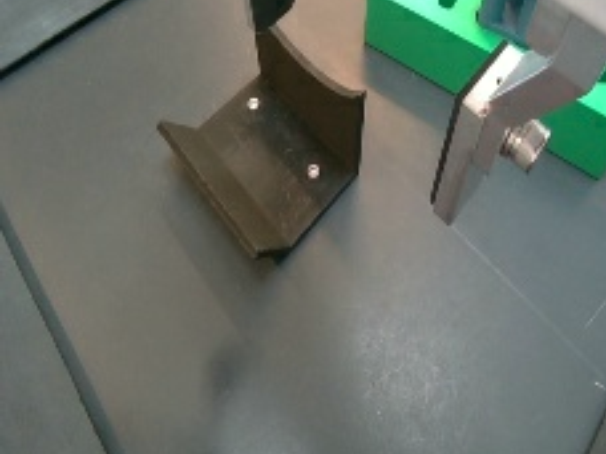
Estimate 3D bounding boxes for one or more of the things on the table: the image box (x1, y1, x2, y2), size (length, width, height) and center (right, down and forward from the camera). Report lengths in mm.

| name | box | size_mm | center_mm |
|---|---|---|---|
| black plastic bracket | [159, 29, 364, 258] | [118, 106, 61] | [-33, -60, 319] |

